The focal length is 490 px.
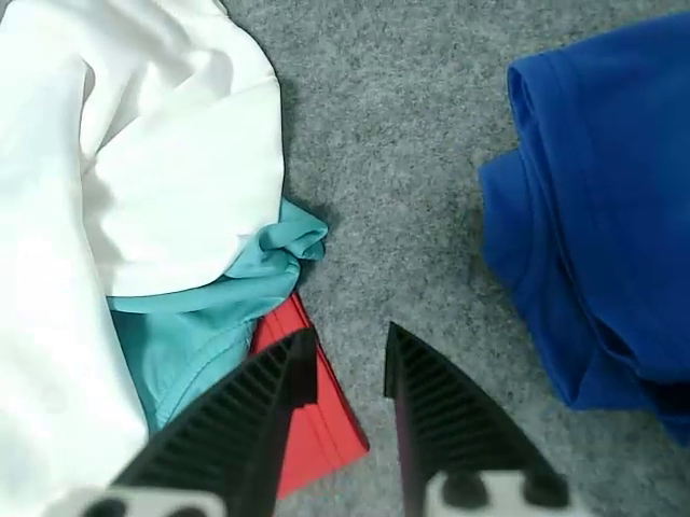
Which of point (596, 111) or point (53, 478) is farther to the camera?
point (53, 478)

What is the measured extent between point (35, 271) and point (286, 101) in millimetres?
142

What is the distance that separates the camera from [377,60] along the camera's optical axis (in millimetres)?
238

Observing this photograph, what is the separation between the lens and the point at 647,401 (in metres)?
0.168

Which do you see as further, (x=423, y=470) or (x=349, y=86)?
(x=349, y=86)

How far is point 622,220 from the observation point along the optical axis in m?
0.176

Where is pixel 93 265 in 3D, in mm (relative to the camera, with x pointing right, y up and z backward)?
(-112, -3, -219)

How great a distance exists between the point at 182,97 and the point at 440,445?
207 millimetres

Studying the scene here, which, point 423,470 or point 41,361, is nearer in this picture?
point 423,470

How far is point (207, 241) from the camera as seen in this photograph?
0.732ft

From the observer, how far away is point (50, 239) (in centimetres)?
21.7

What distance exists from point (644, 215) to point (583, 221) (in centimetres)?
2.0

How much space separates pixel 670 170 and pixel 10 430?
0.293m

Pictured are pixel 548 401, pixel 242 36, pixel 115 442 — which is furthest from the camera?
pixel 242 36

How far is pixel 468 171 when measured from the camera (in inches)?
8.56

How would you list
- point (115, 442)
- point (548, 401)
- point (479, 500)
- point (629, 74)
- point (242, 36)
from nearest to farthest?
point (479, 500) → point (629, 74) → point (548, 401) → point (115, 442) → point (242, 36)

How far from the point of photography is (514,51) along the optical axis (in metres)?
0.220

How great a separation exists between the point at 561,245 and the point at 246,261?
126mm

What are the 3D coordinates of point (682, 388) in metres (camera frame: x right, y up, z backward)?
(0.115, -0.044, -0.165)

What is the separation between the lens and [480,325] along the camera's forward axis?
8.17 inches

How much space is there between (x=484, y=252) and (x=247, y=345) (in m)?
0.114

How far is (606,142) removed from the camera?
0.178 m

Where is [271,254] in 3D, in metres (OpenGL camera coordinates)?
(-0.031, 0.002, -0.208)
